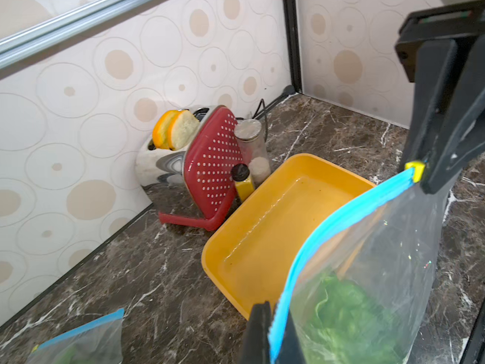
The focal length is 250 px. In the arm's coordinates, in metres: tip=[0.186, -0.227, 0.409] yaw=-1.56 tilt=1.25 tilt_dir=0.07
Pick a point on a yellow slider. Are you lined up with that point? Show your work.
Yellow slider: at (416, 164)
Where the gripper would land if it went straight down: below the image
Offset right in the image ≈ 0.086 m
Offset up in the image ≈ 0.076 m
Image right, in the arm's axes = (cos(yaw), sin(yaw)) = (cos(-1.56), sin(-1.56)) = (0.011, -1.000)
Image up, in the arm's axes = (-sin(yaw), cos(yaw)) = (1.000, 0.011)
Move = offset right * image right + offset up * image up = 0.086 * (0.011, -1.000) + 0.076 * (1.000, 0.011) = (0.077, -0.085) m
Target = tip + move = (0.186, -0.227) + (0.077, -0.085) = (0.263, -0.312) m
Length of the move = sqrt(0.077^2 + (-0.085)^2) = 0.115 m
Lined up (within 0.02 m)? 0.115 >= 0.02, so no
